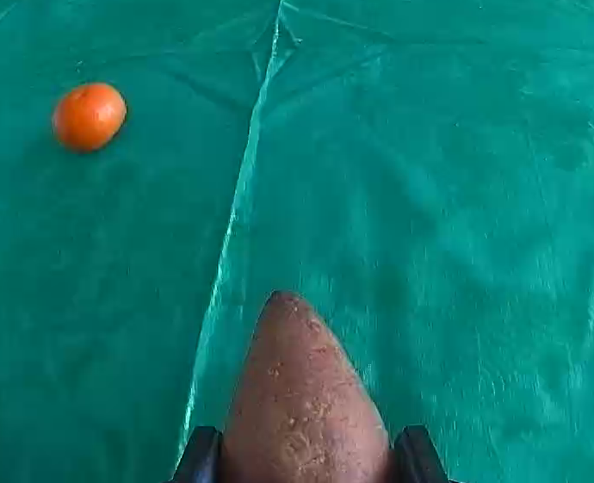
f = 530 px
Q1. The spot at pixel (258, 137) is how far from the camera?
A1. ~22 cm

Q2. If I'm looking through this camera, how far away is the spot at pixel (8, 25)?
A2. ~34 cm

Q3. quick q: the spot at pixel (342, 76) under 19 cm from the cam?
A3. No

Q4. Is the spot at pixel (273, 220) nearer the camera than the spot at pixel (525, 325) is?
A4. No

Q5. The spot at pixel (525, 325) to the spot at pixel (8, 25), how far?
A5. ~40 cm

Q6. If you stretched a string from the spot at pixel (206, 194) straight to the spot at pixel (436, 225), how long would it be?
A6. ~9 cm

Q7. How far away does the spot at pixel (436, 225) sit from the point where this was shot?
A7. ~19 cm

